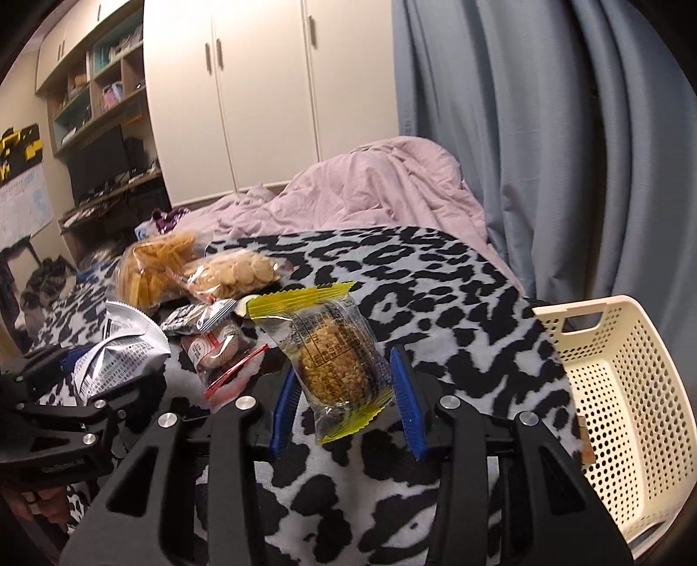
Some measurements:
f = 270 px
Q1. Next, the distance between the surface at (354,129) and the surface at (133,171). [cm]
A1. Roughly 154.3 centimeters

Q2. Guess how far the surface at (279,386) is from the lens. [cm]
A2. Roughly 8.7 centimeters

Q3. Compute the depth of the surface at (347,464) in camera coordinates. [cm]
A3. Roughly 12.5 centimeters

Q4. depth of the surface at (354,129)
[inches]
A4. Roughly 42.7 inches

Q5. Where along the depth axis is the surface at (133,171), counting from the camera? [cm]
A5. Roughly 130.4 centimeters

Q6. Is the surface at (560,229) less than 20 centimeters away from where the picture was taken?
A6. Nope

